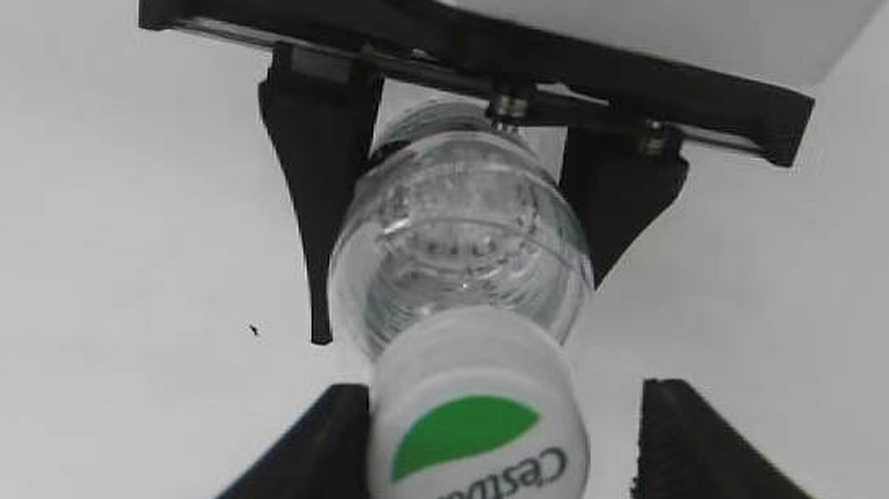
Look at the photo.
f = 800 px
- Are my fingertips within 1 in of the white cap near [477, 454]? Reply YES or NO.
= YES.
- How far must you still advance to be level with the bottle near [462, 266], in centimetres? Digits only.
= 4
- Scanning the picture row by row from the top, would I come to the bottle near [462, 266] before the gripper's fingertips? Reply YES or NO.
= YES.
